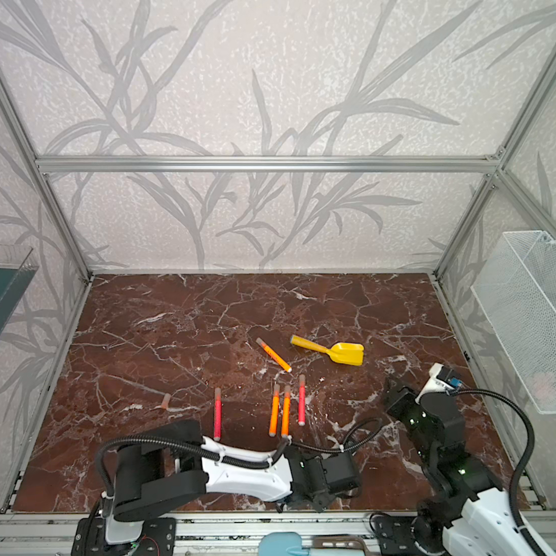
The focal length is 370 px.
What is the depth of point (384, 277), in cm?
123.4
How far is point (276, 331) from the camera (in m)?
1.09
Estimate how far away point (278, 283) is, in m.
1.21
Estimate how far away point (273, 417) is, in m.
0.91
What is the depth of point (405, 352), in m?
1.05
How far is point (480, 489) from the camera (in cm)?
56.5
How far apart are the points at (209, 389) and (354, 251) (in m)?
0.65
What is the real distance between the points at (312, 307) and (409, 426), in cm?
51.3
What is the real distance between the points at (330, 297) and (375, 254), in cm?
23.1
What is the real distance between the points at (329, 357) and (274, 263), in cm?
39.4
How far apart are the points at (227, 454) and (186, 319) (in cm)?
65.6
